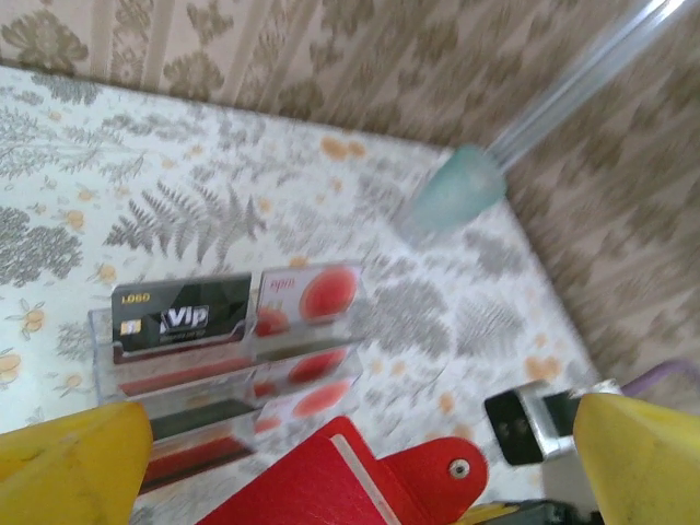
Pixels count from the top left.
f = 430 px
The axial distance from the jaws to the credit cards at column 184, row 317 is 16.4 centimetres.
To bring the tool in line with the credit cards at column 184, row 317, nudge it left.
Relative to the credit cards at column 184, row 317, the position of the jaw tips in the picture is lower.
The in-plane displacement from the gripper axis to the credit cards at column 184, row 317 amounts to 11.3 centimetres left and 8.1 centimetres down.
